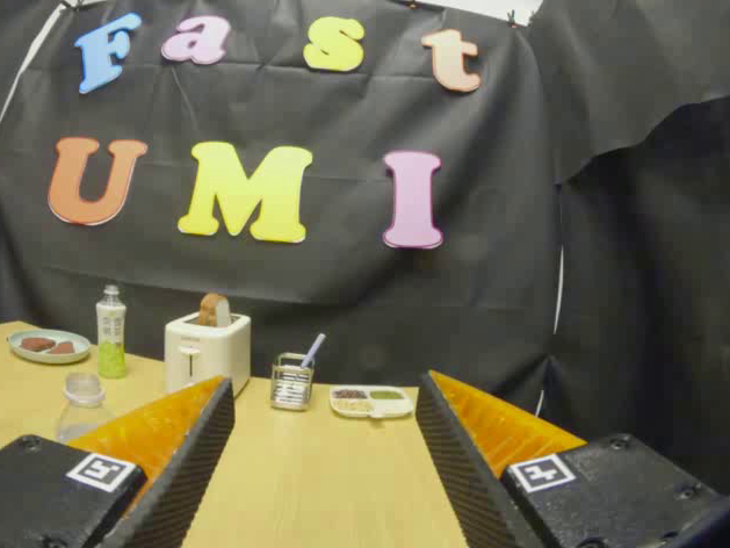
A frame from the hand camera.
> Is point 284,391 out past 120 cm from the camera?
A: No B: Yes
A
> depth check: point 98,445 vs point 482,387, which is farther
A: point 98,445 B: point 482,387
B
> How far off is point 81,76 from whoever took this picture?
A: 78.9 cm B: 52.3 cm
A
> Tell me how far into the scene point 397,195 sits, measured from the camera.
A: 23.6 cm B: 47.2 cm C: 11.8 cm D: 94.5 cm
D
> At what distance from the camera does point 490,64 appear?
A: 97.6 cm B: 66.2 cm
A
